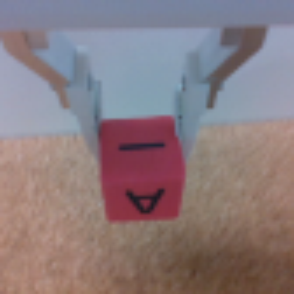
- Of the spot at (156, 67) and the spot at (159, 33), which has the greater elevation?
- It's the spot at (159, 33).
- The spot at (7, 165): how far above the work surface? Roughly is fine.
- It's 0 mm up.
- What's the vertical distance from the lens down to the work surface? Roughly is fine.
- The camera is at 220 mm.
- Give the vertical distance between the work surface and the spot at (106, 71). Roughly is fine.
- Its height is 49 mm.
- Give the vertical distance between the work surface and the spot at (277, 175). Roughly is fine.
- Its height is 0 mm.
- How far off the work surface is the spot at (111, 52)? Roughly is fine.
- Its height is 67 mm.
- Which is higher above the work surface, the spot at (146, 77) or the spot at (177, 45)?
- It's the spot at (177, 45).
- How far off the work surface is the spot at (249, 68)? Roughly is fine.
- It's 51 mm up.
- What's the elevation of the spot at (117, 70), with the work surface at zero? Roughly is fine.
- It's 50 mm up.
